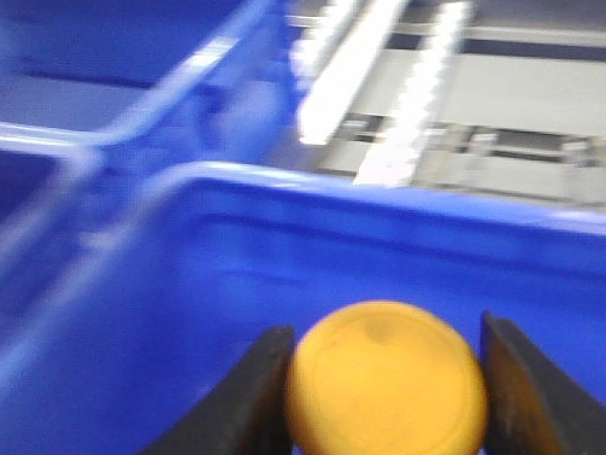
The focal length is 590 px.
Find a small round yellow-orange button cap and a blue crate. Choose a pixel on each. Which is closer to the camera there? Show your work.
Small round yellow-orange button cap: at (386, 394), depth ≈ 9.9 cm
Blue crate: at (228, 251), depth ≈ 37.5 cm
Depths: 9.9 < 37.5
Closer to the camera: small round yellow-orange button cap
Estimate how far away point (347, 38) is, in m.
0.880
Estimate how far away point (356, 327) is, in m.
0.107
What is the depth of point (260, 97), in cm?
55.1
